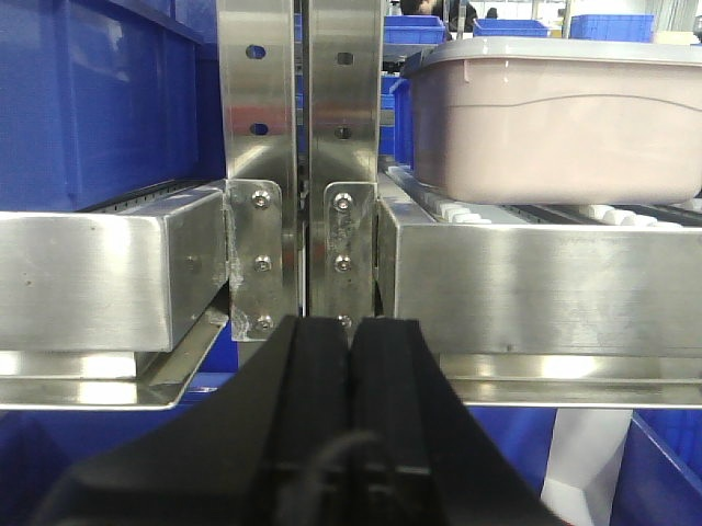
**Question:** I'd like to know the distance between point (145,270) and the pale pinkish-white rounded plastic bin at (559,122). Use mm. Just the number.
**Answer:** 372

**Question:** I'd like to know the distance between point (416,141) and point (638,444). Use mm. Just the number.
**Answer:** 644

**Question:** I'd like to know the distance between point (442,352) and point (376,278). Use mm. Just the number.
**Answer:** 110

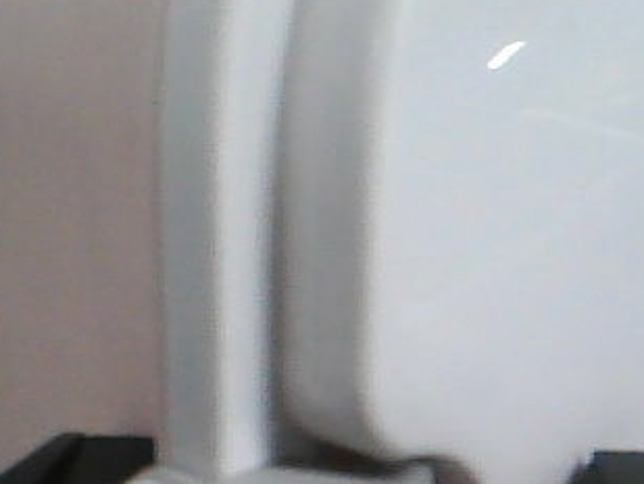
**Question:** I'd like to know the distance between the white bin at (553,195) and point (490,203). Use mm. Just the number.
**Answer:** 9

**Question:** I'd like to know the distance between point (78,482) and point (355,414). Use mm. Just the number.
**Answer:** 29

**Question:** I'd like to know the distance between point (282,330) and point (126,153). Use mm. Just the number.
**Answer:** 21

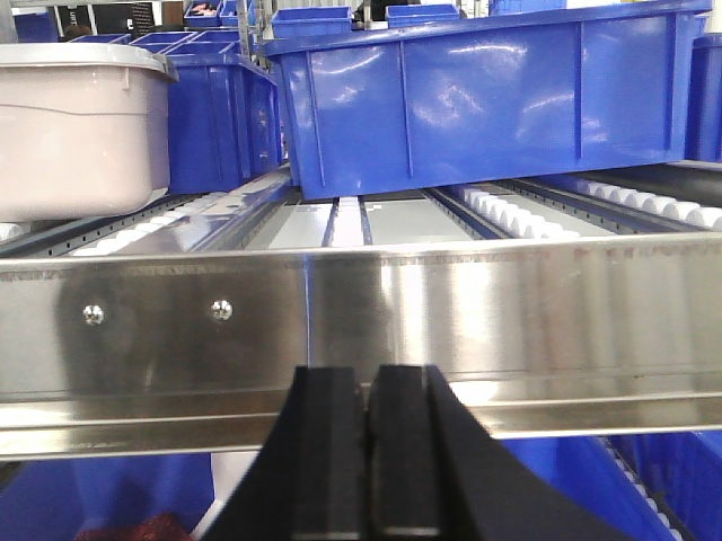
**Question:** I'd like to know the distance between the blue crate at (485,95) and point (120,321). Use mm. Just the number.
**Answer:** 472

**Question:** I'd like to know the distance between point (142,115) and point (507,18). Use mm. Just the number.
**Answer:** 371

**Question:** I'd like to know the distance between point (319,410) and point (657,325). Use mm. Just the number.
**Answer:** 194

